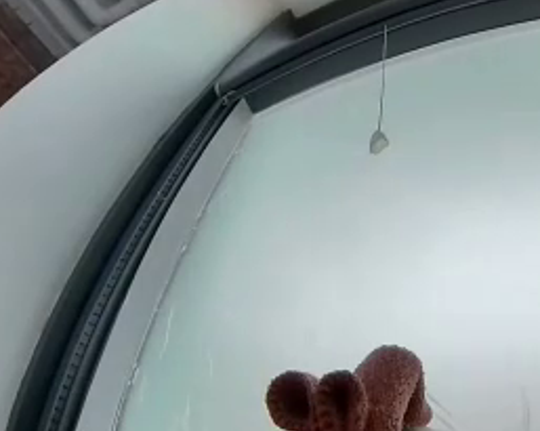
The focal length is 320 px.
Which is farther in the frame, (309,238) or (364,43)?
(364,43)

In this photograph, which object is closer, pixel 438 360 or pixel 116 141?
pixel 438 360

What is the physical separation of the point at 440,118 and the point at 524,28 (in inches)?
12.65

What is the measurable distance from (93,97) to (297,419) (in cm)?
67.1

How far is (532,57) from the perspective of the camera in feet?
1.197

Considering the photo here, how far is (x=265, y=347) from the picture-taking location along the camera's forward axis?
309 mm

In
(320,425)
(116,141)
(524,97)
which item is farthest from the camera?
(116,141)

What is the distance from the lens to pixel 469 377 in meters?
0.172

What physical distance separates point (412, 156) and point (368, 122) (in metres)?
0.136

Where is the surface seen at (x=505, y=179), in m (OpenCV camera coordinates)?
(0.230, -0.045, 0.261)

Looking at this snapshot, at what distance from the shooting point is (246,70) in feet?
2.383

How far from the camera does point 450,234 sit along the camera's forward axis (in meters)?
0.261

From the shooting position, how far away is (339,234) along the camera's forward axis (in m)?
0.352

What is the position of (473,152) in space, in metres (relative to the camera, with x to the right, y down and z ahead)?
(0.224, -0.080, 0.310)

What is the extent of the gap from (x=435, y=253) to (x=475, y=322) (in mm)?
79

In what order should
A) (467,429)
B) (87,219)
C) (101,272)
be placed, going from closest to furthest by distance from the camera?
1. (467,429)
2. (101,272)
3. (87,219)

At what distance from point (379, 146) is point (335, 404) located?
0.395 m

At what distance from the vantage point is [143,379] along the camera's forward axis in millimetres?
405

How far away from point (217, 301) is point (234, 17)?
960 mm

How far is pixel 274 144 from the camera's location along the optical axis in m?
0.627

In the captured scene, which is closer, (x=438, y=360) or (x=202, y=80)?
(x=438, y=360)

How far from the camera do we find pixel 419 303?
0.236 meters

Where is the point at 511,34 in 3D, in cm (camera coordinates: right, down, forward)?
(40.8, -35.6, 44.0)
